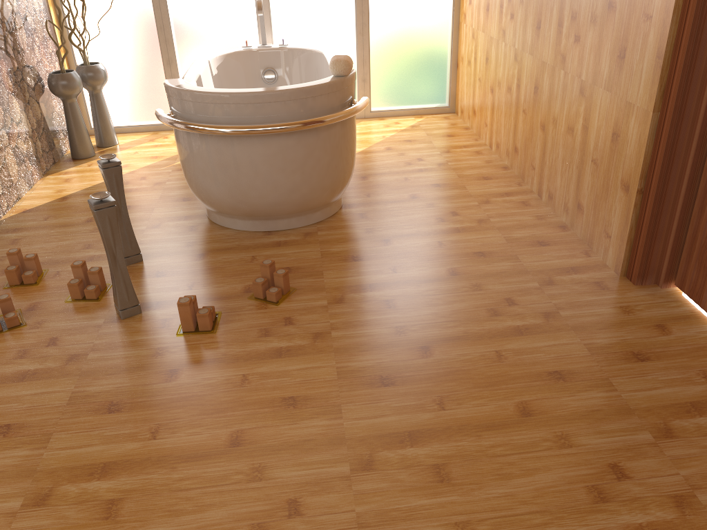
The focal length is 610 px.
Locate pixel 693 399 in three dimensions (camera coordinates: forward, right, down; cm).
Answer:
(180, 100, 40)

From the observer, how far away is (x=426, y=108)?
15.3 feet

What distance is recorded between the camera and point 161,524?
1.48m

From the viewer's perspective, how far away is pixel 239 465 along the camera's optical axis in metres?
1.63

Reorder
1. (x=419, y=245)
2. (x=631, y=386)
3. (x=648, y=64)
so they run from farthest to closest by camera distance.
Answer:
(x=419, y=245) > (x=648, y=64) > (x=631, y=386)

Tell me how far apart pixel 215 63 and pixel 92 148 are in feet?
3.29

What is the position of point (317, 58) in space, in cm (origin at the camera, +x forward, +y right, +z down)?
(388, -23, -131)

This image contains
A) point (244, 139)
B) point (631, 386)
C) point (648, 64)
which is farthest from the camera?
point (244, 139)

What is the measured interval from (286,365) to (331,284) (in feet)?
1.75

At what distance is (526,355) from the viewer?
201 cm

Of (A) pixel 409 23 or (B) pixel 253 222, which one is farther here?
(A) pixel 409 23

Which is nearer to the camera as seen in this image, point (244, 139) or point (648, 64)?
point (648, 64)

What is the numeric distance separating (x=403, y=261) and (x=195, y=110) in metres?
1.08

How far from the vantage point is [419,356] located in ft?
6.65

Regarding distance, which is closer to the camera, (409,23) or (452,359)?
(452,359)

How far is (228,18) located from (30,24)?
1.25m

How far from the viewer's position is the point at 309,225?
9.73ft

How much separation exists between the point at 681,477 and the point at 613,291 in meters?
0.92

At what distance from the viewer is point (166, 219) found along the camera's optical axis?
10.1 ft

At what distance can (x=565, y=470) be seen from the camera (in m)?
1.58

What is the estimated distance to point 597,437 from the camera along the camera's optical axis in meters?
1.68

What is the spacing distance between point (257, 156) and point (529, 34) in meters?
1.59

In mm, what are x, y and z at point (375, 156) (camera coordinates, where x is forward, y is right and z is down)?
(3834, 136, -677)
